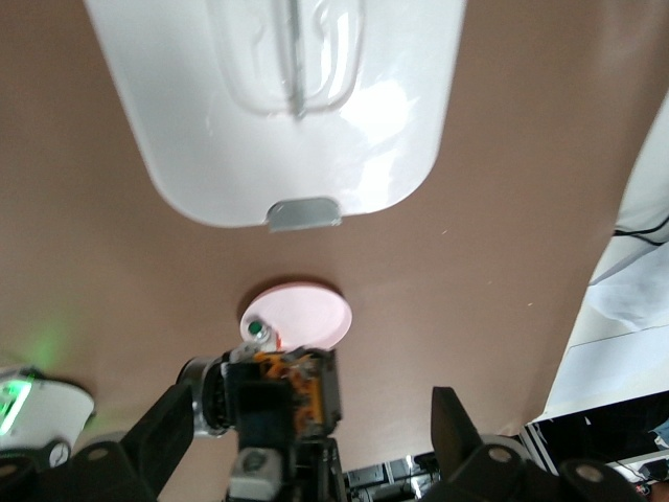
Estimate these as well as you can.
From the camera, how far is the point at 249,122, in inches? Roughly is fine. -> Roughly 12 inches.
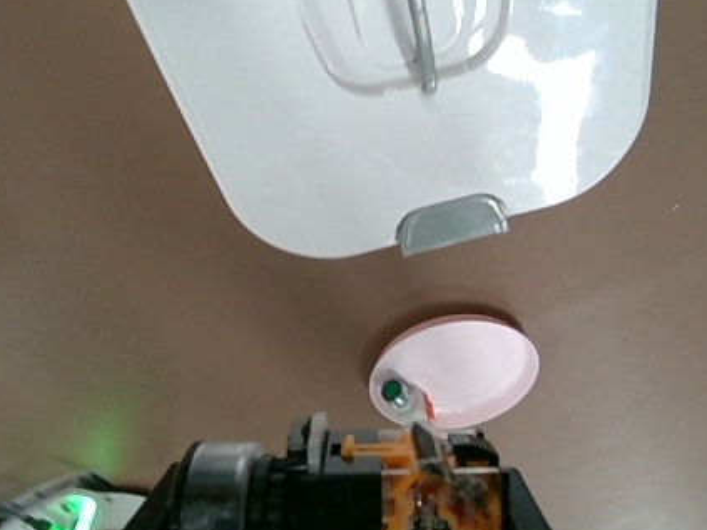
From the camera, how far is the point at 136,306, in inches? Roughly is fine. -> Roughly 24 inches.
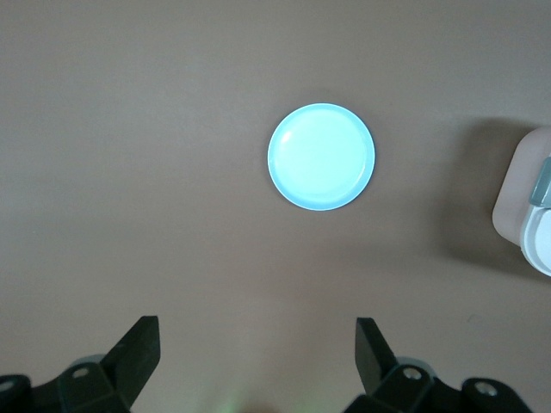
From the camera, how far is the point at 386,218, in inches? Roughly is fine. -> Roughly 24 inches.
